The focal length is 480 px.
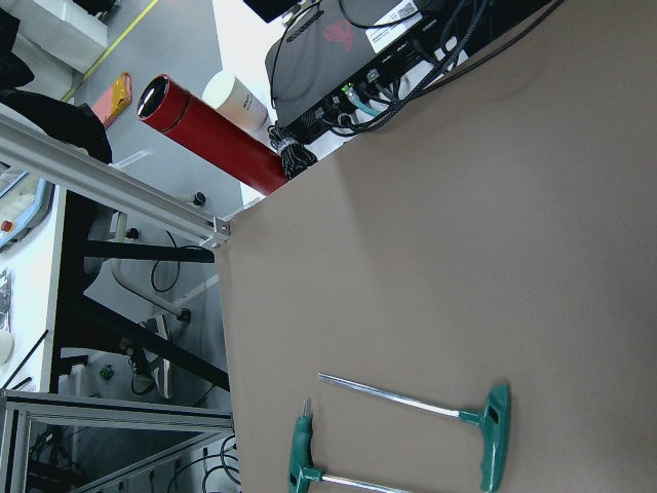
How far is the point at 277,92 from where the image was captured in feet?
2.393

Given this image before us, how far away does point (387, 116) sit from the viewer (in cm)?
50.6

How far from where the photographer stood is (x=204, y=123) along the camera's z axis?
24.03 inches

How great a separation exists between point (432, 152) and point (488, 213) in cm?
9.8

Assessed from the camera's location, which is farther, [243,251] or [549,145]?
[243,251]

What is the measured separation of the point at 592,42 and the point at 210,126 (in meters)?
0.436

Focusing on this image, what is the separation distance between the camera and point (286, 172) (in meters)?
0.705

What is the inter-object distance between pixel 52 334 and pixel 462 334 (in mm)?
975

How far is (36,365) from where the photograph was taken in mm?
1024

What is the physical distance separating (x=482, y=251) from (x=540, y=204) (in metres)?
0.062

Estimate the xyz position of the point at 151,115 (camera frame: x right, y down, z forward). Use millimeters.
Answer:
(-212, -160, 570)

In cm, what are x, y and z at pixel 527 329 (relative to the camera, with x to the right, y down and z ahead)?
(16.1, 6.5, 38.8)

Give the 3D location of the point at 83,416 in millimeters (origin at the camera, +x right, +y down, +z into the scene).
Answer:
(-529, 360, 1027)

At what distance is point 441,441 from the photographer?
0.399 meters

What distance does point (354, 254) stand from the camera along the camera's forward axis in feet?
1.699

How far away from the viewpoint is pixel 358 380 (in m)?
0.464

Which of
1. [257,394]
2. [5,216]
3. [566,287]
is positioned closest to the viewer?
[566,287]

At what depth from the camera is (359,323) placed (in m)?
0.485

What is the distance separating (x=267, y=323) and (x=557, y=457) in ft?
1.070

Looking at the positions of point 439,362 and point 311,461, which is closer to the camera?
point 439,362

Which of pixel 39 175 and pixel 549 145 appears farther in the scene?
pixel 39 175

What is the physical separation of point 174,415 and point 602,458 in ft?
3.591

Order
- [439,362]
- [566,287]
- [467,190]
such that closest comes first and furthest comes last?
[566,287] → [439,362] → [467,190]
